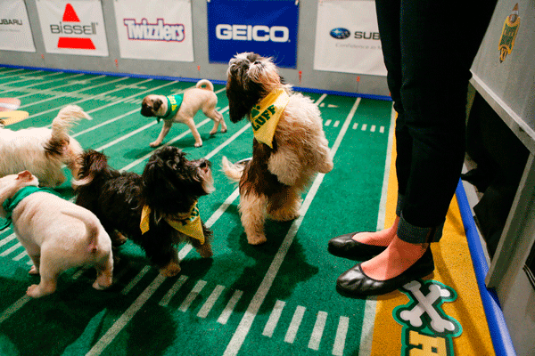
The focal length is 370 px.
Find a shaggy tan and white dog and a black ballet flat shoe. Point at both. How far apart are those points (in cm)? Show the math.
Shaggy tan and white dog: pixel (272, 143), depth ≈ 92.5 cm
Black ballet flat shoe: pixel (380, 287), depth ≈ 85.2 cm
Difference across the image ≈ 41.9 cm
Depth difference = 92.5 - 85.2 = 7.3 cm
Straight-line distance = √(difference across the image² + depth difference²) = √(41.9² + 7.3²) = 42.5 cm
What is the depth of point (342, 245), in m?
1.010
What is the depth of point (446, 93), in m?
0.640
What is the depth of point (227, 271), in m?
0.977
